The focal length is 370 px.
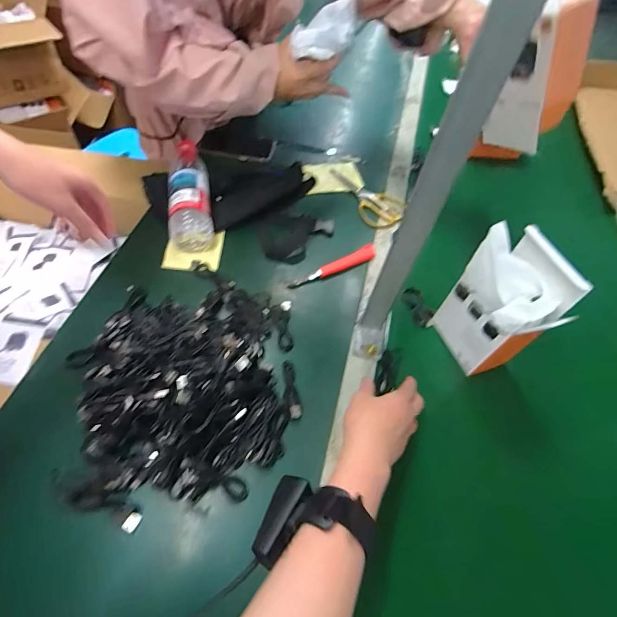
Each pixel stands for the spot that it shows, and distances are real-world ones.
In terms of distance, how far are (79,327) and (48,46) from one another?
160.9cm

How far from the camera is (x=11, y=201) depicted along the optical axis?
782 millimetres

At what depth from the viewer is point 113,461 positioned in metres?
0.390

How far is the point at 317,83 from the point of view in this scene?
0.591m

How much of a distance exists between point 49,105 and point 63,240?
46.09 inches

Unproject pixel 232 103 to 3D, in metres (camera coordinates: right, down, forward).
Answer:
(-0.118, -0.309, 0.568)

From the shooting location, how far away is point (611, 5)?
1.489 metres

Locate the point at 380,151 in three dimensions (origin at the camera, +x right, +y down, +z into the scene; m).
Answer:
(0.154, -0.341, 0.839)

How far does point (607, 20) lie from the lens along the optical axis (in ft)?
4.879

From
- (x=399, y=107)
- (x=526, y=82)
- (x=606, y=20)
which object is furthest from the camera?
(x=606, y=20)

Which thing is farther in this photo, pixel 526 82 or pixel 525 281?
pixel 526 82

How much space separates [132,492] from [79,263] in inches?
21.90

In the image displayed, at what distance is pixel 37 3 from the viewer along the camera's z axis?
5.371 ft

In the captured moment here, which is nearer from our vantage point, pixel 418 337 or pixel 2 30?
pixel 418 337

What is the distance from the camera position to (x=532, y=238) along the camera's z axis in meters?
0.437

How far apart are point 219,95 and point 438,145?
376 millimetres

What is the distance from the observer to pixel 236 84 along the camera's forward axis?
0.547 m

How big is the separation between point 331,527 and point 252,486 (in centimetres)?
17.5

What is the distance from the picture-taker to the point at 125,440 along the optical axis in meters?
0.395

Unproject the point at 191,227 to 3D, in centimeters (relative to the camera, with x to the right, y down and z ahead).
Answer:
(-18.1, -12.2, 56.1)

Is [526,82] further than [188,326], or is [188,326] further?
[526,82]

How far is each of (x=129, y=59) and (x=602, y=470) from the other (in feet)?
2.601

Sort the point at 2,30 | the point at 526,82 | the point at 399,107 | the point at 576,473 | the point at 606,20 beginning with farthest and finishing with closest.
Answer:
the point at 606,20 → the point at 2,30 → the point at 399,107 → the point at 526,82 → the point at 576,473
